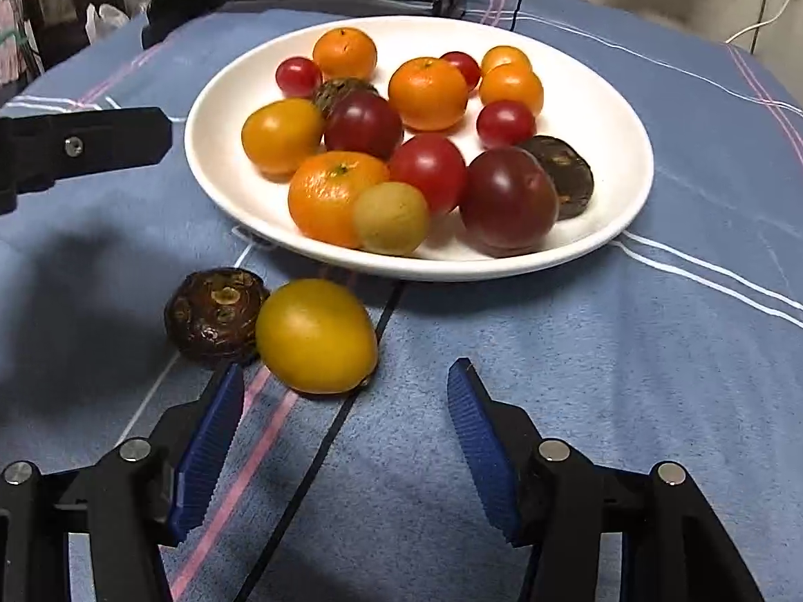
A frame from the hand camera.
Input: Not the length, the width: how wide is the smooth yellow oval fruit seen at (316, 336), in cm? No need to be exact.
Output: approximately 4 centimeters
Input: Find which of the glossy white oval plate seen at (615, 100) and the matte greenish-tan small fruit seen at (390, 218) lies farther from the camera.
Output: the glossy white oval plate
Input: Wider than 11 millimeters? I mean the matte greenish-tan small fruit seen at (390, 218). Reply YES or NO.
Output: YES
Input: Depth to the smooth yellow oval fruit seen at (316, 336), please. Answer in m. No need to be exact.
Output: approximately 0.13 meters
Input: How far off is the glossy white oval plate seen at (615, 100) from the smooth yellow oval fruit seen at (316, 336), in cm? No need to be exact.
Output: approximately 23 centimeters
